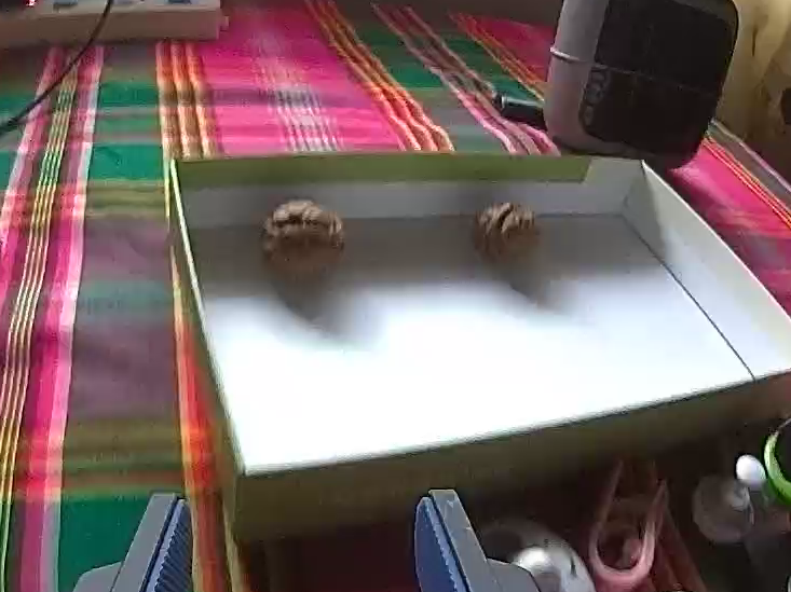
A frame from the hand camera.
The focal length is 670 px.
Left or right: which way does the power strip travel to reach the walnut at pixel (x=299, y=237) in this shot? -> right
Does the width of the walnut exceed 7.4 cm? Yes or no? -> no
In this photo, would you say the power strip is down or up from the walnut? -> up
The power strip is the goal; which way does the walnut move relative to the camera: farther or closer? -> farther
